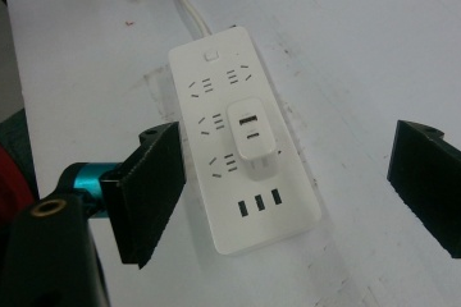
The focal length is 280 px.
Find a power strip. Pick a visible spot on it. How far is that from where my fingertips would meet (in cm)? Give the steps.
Where the fingertips would meet: pixel (286, 169), depth: about 11.2 cm
Power strip: pixel (261, 207), depth: about 21.8 cm
Ahead = object depth - fingertip depth = 21.8 - 11.2 = 10.6 cm
Right of the fingertips: about -1.1 cm
Down from the fingertips: about 3.6 cm
Straight-line distance = sqrt(ahead^2 + right^2 + down^2) = sqrt(10.6^2 + (-1.1)^2 + 3.6^2) = 11.2 cm
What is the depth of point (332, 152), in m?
0.260
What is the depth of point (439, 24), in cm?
30.2
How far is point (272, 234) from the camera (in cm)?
20.9
